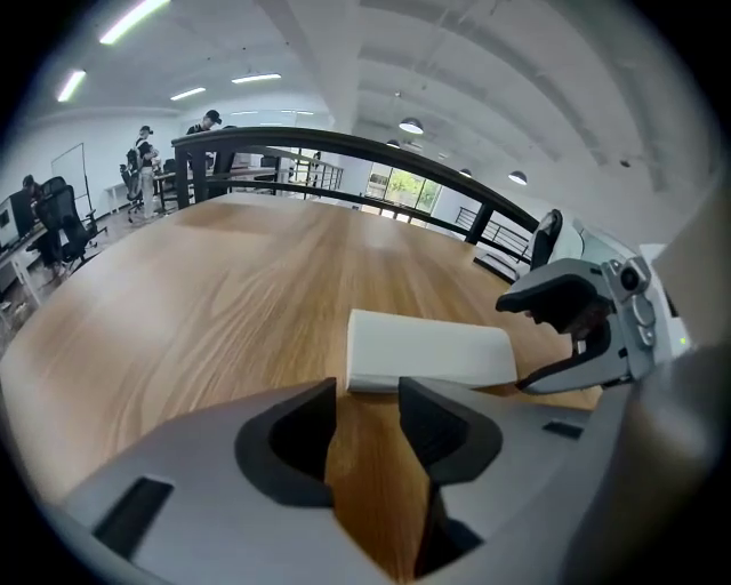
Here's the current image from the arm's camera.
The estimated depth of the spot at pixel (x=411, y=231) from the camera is 52.7 cm.
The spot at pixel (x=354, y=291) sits 20.9 cm from the camera.
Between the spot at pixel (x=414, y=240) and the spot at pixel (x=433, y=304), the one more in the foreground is the spot at pixel (x=433, y=304).
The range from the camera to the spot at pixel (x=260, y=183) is 59.7 cm.
